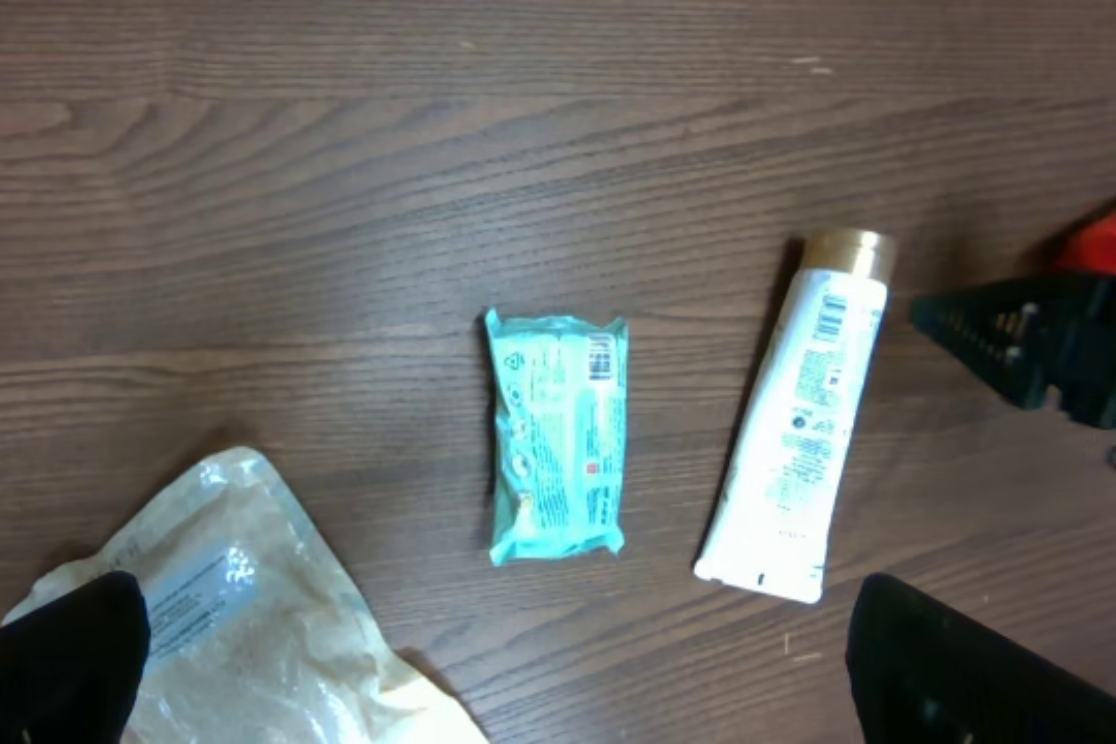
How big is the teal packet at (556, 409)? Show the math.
Physical size ≈ 12.6 cm
Edges: (556, 317), (556, 556)
Size in the image = 556 - 317 = 239 px
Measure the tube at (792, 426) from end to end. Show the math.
Physical size ≈ 21.1 cm
Edges: (756, 589), (837, 230)
Size in the image = sqrt((837 - 756)^2 + (589 - 230)^2) = 368 px
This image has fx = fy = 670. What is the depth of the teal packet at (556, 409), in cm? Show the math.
Distance = focal length * physical size / size in the image = 670 * 12.6 / 239 = 35.3 cm
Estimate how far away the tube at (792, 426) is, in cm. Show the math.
Distance = focal length * physical size / size in the image = 670 * 21.1 / 368 = 38.4 cm
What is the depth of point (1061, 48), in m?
0.440
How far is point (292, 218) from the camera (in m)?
0.343
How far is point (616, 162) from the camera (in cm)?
37.8
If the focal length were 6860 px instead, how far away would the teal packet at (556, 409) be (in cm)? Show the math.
Distance = focal length * physical size / size in the image = 6860 * 12.6 / 239 = 361.7 cm
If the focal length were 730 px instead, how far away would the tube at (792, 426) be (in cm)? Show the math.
Distance = focal length * physical size / size in the image = 730 * 21.1 / 368 = 41.9 cm
